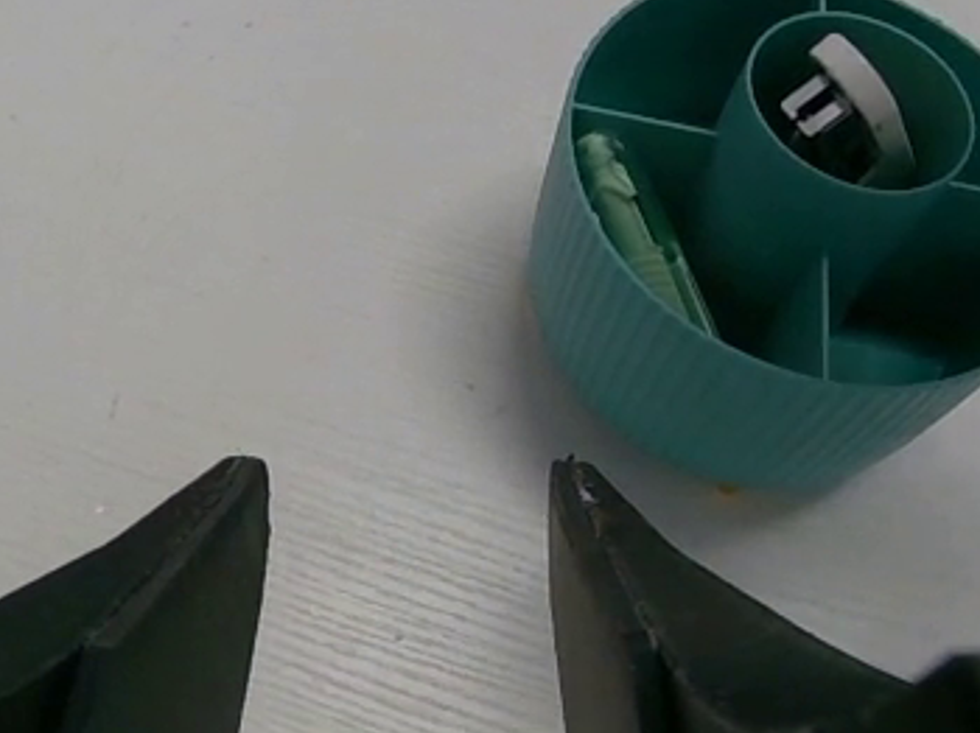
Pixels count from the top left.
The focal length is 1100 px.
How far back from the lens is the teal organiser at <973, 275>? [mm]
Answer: approximately 337 mm
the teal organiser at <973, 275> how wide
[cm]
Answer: approximately 16.2 cm
